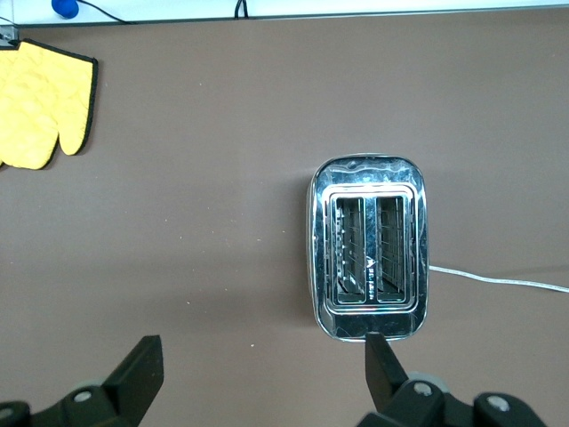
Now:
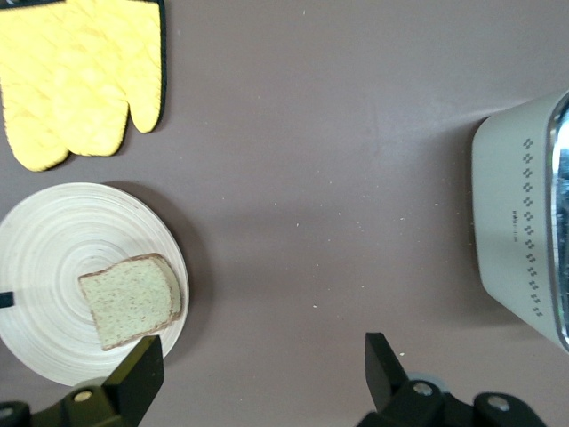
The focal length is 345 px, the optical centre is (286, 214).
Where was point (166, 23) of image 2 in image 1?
[97, 77]
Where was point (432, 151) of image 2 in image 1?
[283, 192]
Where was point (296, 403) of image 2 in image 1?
[167, 383]
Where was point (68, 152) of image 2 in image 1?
[2, 163]
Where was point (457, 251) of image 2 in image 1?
[296, 267]
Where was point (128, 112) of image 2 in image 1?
[57, 138]
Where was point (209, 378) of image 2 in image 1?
[96, 359]
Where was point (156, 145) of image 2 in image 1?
[77, 166]
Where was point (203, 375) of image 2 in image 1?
[91, 356]
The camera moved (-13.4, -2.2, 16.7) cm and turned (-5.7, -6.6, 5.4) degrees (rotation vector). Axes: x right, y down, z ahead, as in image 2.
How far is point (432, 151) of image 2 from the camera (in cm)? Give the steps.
In image 1: (283, 192)
Lens distortion: small
With the camera's turn undone = (283, 192) rotated by (5.7, 6.6, -5.4) degrees = (319, 155)
Parallax in x = 319 - 432 = -113 px
Pixels from centre = 319 - 286 = 33 px
Depth = (focal length × move right - pixels from centre × move ahead) / parallax = (345 × (-13.4) - 33 × 16.7) / (-113) = (-4623 - 551.1) / (-113) = -5174.1 / (-113) = 45.8 cm
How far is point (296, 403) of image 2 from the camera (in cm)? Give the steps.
In image 1: (167, 383)
Lens distortion: small
With the camera's turn undone = (167, 383) rotated by (5.7, 6.6, -5.4) degrees = (227, 346)
Parallax in x = 227 - 296 = -69 px
Pixels from centre = 227 - 286 = -59 px
Depth = (focal length × move right - pixels from centre × move ahead) / parallax = (345 × (-13.4) - (-59) × 16.7) / (-69) = (-4623 - (-985.3)) / (-69) = -3637.7 / (-69) = 52.7 cm
